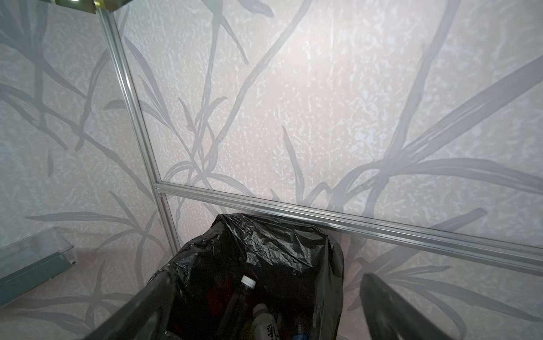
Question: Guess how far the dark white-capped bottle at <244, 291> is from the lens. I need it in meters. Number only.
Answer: 0.496

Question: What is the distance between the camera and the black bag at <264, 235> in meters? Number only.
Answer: 0.452

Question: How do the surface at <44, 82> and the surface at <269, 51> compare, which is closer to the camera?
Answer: surface at <269, 51>

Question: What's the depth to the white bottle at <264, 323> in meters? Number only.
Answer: 0.444

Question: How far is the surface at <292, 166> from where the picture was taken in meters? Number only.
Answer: 0.482

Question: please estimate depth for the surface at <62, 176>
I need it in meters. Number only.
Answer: 0.545

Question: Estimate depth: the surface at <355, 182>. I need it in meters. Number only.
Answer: 0.421

